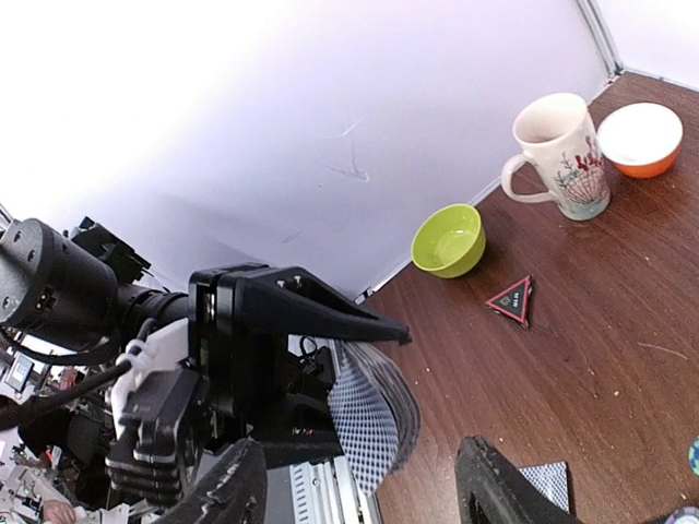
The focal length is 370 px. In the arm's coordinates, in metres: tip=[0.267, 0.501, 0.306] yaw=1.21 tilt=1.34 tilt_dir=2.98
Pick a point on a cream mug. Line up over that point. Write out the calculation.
Cream mug: at (559, 152)
Going straight down, the gripper lands at: (570, 510)
Gap right in the picture ≈ 0.141 m, after correcting for the viewing angle (in raw pixels, the point is left of the landing spot)
Gap up in the picture ≈ 0.291 m
Picture right, in the arm's axes = (cos(yaw), sin(yaw)) = (cos(1.21), sin(1.21)) = (0.353, 0.936)
Picture up, in the arm's axes = (-sin(yaw), cos(yaw)) = (-0.936, 0.353)
Move = gap right × picture right + gap up × picture up = 0.141 × (0.353, 0.936) + 0.291 × (-0.936, 0.353) = (-0.223, 0.235) m
Target = tip + move = (0.267, 0.501) + (-0.223, 0.235) = (0.044, 0.736) m
Distance to move = √((-0.223)² + 0.235²) = 0.324 m
Lined up before moving (within 0.02 m)? 0.324 ≥ 0.02, so no
